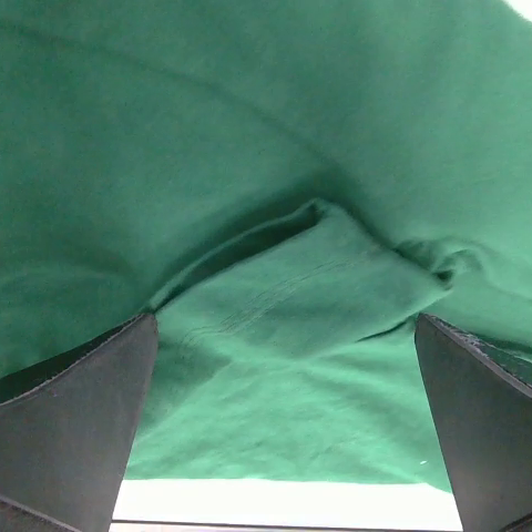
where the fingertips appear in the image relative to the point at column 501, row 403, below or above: above
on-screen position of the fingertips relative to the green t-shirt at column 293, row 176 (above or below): below
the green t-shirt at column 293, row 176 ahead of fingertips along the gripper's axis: 4.1 centimetres
